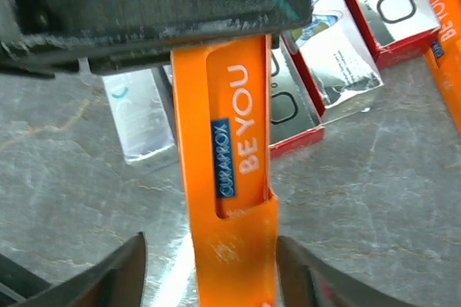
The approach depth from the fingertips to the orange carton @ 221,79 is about 3 cm.
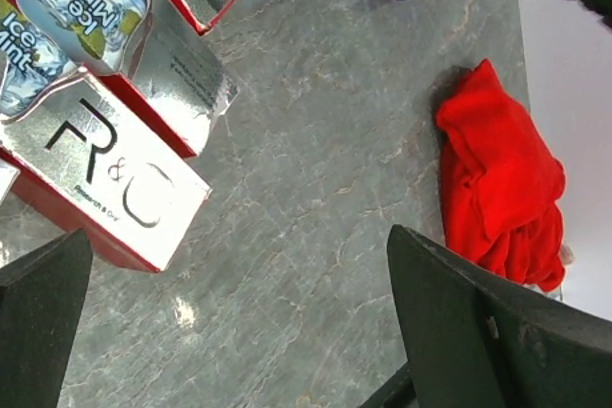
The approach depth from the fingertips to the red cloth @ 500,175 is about 23 cm.
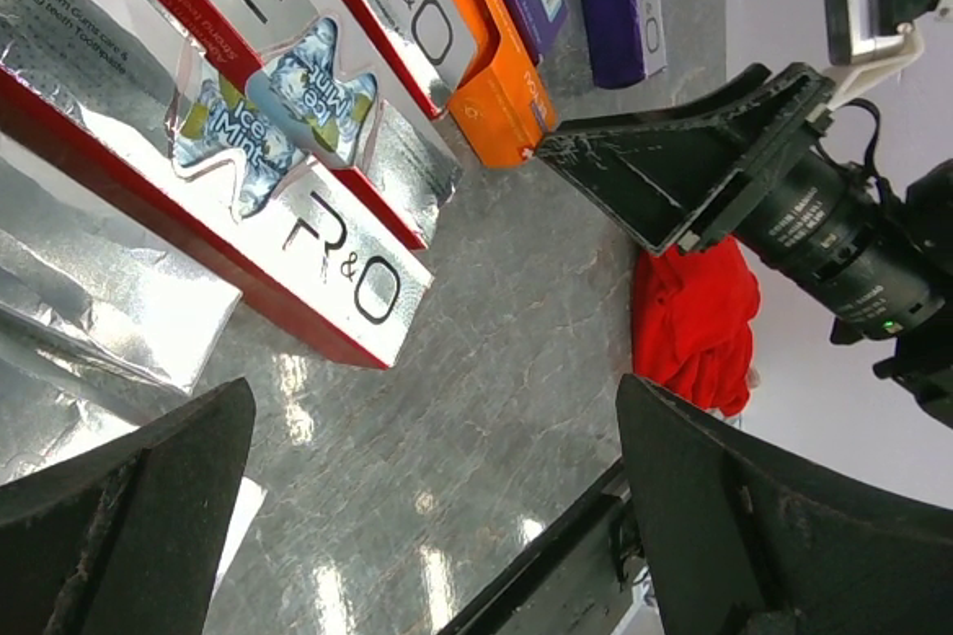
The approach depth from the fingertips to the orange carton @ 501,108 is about 21 cm.
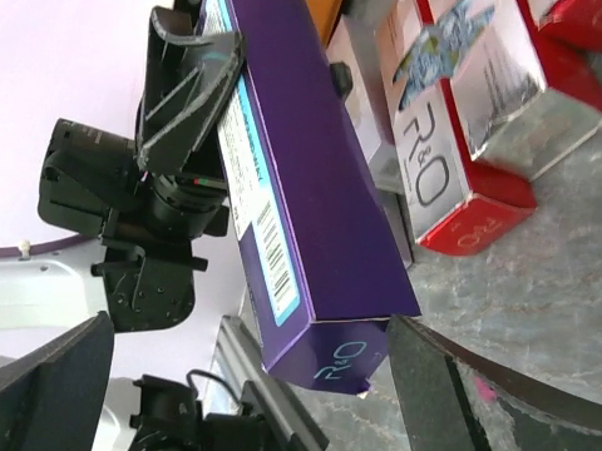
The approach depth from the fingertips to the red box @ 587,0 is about 12 cm.
